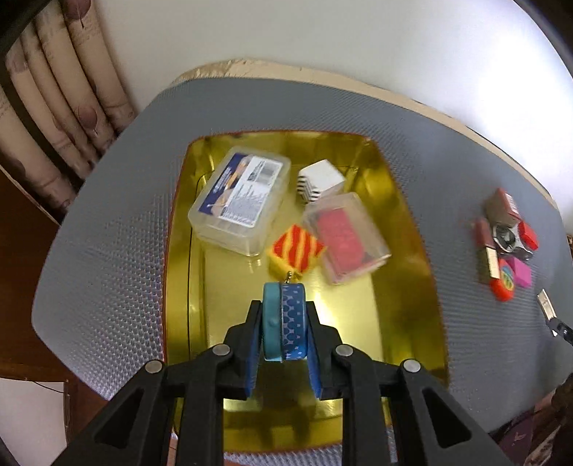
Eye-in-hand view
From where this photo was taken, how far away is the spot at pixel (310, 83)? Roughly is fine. 0.35 metres.
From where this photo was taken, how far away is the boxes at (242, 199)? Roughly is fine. 0.17 metres.
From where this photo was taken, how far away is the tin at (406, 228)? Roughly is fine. 0.17 metres.
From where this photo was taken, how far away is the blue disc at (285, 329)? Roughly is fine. 0.10 metres.
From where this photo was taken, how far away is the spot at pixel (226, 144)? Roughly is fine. 0.19 metres.
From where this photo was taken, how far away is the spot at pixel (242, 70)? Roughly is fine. 0.37 metres.
